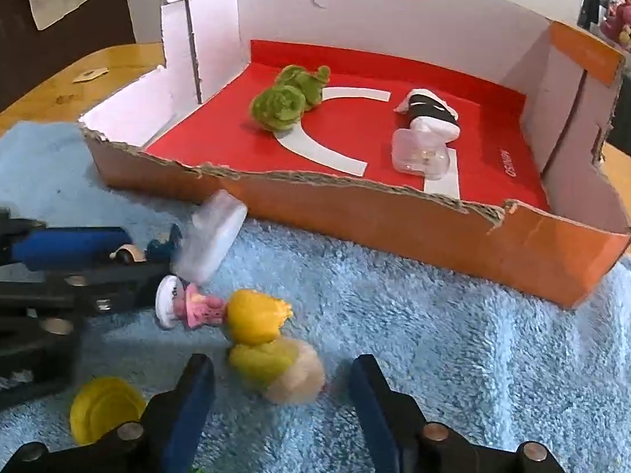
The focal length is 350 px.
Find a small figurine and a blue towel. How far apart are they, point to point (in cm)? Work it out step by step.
Small figurine: pixel (255, 318), depth ≈ 11.9 cm
Blue towel: pixel (574, 366), depth ≈ 11.2 cm
Offset in the image plane ≈ 14.2 cm
Depth offset = 11.9 - 11.2 = 0.7 cm
Straight-line distance = √(offset in the image plane² + depth offset²) = √(14.2² + 0.7²) = 14.2 cm
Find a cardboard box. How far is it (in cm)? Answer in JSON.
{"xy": [533, 84], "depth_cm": 20.4}
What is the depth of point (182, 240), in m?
0.14
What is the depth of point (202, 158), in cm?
19.8
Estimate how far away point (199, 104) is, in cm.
25.3
